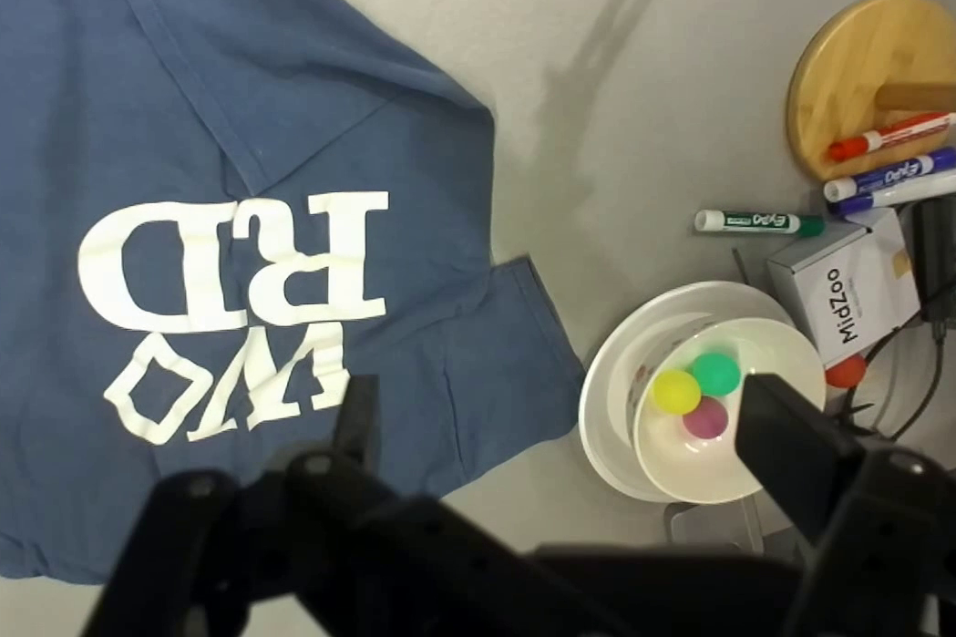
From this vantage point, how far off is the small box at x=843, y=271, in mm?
616 mm

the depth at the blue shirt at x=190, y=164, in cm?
49.7 cm

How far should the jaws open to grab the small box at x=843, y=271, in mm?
119 mm

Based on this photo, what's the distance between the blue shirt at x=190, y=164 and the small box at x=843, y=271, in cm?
57.6 cm

